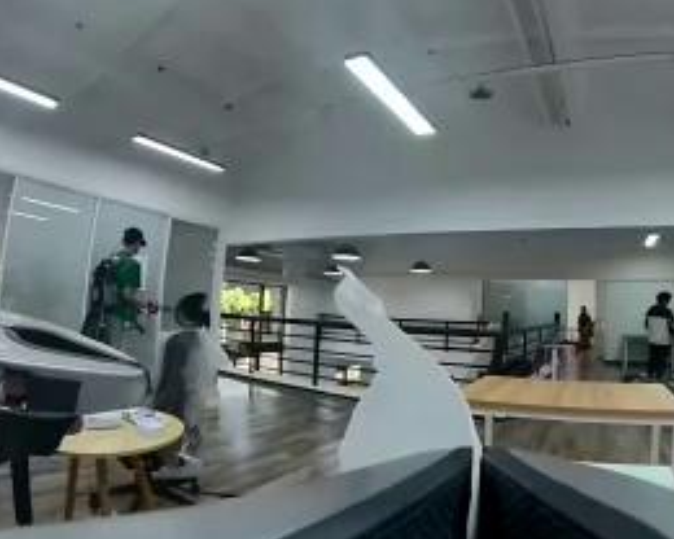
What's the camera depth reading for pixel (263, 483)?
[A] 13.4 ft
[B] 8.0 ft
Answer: B
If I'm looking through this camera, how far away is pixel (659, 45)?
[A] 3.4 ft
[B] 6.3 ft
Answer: B
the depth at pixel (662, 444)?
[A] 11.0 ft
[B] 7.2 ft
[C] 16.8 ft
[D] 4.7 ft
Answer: B
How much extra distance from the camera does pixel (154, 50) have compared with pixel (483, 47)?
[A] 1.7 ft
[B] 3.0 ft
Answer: B
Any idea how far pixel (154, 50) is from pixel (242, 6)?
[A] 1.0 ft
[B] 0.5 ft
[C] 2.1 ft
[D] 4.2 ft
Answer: D
